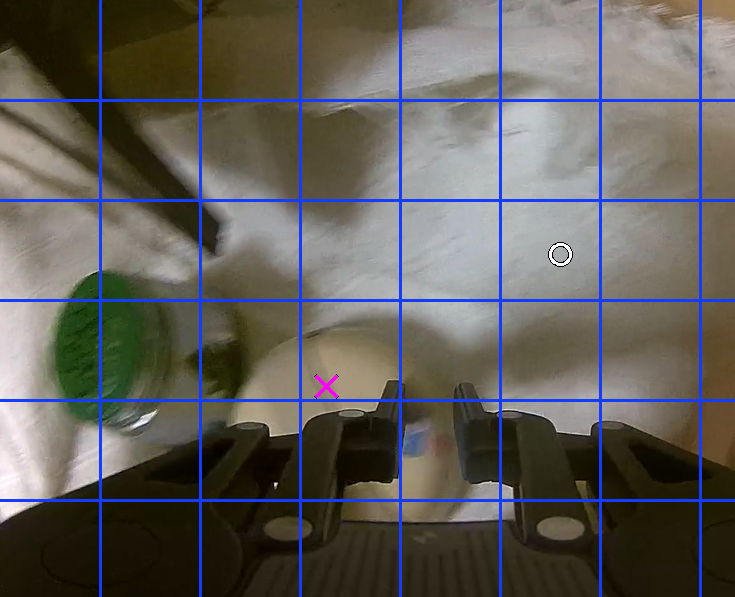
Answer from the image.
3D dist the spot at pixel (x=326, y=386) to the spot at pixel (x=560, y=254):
3.4 inches
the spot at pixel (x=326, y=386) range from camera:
5.6 inches
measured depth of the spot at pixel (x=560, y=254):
5.5 inches
